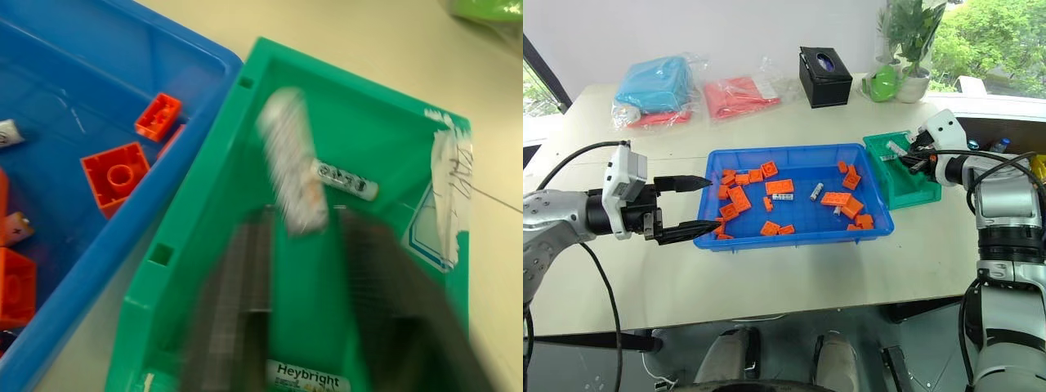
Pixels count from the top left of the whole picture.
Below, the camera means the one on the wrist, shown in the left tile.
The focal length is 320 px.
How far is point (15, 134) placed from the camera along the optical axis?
193mm

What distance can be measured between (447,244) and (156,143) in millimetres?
174

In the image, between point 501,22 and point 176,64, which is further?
point 501,22

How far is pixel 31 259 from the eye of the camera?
0.166 meters

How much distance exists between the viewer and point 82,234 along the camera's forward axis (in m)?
0.178

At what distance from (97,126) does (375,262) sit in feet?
0.661

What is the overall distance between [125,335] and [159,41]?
0.518 ft

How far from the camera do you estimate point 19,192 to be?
0.602 feet

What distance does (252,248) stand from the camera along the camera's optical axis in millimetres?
72

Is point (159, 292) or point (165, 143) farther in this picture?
point (165, 143)

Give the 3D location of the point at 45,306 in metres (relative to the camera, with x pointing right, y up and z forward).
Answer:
(-0.073, -0.038, 0.110)

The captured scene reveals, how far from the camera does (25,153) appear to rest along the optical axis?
0.195 m

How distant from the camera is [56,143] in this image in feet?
0.661

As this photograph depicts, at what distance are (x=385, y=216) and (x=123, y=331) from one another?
6.34 inches

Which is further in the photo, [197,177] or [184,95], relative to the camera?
[184,95]

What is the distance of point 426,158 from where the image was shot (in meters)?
0.175

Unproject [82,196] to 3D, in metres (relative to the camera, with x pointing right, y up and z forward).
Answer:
(-0.103, 0.000, 0.189)
